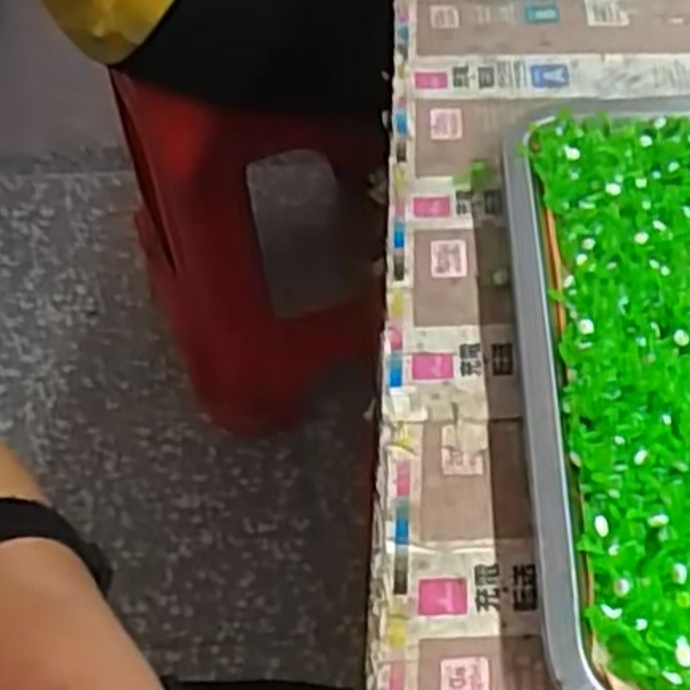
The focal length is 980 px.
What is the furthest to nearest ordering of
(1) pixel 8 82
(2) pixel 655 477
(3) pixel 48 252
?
(1) pixel 8 82 → (3) pixel 48 252 → (2) pixel 655 477

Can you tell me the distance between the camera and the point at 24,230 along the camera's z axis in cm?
156.0

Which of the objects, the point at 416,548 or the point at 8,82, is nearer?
the point at 416,548

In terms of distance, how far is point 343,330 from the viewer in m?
1.195

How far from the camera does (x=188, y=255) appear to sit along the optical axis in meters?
1.186

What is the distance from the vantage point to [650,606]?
30.4cm

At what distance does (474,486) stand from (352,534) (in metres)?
0.770

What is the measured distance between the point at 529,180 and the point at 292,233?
117.6cm

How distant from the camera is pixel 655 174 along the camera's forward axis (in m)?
0.440

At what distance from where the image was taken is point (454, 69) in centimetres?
53.3

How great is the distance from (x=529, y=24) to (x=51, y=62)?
1431 mm

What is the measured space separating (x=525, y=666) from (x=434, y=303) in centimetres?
17.0

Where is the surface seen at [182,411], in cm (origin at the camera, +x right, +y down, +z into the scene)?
(-19.5, 8.7, 128.7)

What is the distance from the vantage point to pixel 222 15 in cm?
89.4

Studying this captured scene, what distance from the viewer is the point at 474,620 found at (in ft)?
1.075

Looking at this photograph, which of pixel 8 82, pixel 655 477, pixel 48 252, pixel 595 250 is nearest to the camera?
pixel 655 477

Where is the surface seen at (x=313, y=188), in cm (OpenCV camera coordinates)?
(-3.9, -23.4, 154.5)

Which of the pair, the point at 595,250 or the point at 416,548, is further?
the point at 595,250

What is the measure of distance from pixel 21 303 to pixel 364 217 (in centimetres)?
49.0

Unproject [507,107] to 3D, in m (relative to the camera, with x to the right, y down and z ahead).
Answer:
(0.086, -0.123, 0.513)

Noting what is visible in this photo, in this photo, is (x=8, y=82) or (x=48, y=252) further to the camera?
(x=8, y=82)

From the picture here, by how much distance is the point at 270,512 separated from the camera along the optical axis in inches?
45.81

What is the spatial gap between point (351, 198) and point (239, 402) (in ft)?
1.342
